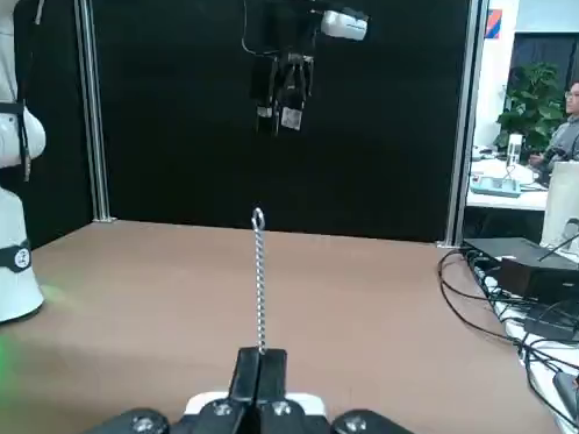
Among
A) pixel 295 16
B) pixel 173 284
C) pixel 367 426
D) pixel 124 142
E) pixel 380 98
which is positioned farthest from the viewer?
pixel 124 142

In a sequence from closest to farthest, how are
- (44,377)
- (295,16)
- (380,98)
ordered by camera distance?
(295,16) → (44,377) → (380,98)

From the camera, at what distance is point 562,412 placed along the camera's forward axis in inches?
25.58

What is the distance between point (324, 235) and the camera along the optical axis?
1.397 metres

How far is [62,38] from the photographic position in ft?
4.114

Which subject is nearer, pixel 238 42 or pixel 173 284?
pixel 173 284

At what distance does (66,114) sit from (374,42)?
90.5cm

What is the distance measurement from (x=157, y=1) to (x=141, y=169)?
0.503 metres

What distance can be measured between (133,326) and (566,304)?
87.5cm

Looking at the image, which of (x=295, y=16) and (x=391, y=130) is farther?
(x=391, y=130)

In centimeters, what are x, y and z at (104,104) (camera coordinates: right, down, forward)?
(-57.9, -35.3, 139.7)

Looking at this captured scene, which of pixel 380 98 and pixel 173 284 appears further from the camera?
pixel 380 98

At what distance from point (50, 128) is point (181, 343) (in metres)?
0.799

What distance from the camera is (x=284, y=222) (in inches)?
55.50

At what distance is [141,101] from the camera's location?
4.524 ft

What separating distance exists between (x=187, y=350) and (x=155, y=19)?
99.3 centimetres

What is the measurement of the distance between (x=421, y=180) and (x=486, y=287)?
0.382 meters

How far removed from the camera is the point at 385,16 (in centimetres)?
121.1

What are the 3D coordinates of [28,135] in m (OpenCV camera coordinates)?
(-0.492, -0.154, 0.842)

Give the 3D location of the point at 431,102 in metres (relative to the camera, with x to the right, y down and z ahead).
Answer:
(0.398, -0.319, 1.251)

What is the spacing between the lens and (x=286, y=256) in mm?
1225

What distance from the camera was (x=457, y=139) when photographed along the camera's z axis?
1.264 meters

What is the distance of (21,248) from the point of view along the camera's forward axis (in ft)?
2.777
